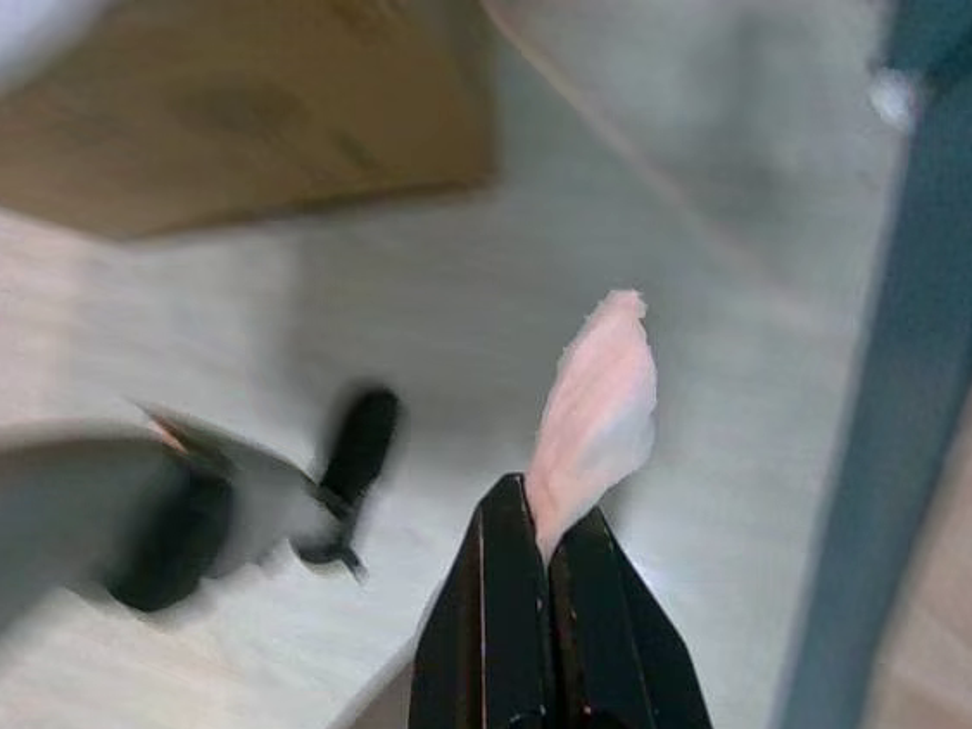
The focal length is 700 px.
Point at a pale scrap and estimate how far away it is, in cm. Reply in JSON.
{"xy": [598, 405], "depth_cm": 8.3}
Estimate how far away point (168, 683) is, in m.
0.734
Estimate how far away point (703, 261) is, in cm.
58.6
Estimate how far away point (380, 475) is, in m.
0.648
